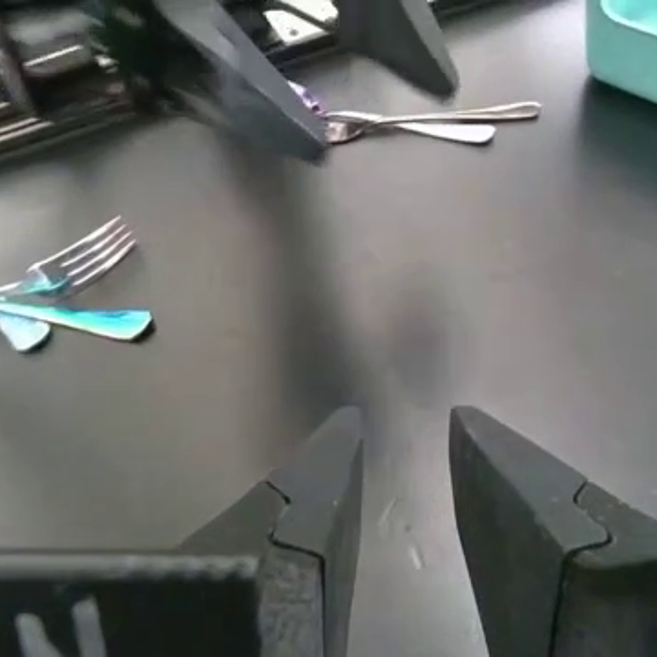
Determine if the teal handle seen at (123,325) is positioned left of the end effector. yes
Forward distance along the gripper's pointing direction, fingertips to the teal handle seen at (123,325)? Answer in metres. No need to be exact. 0.21 m
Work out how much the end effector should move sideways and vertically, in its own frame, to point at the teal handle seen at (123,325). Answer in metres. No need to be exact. 0.13 m to the left; 0.05 m down
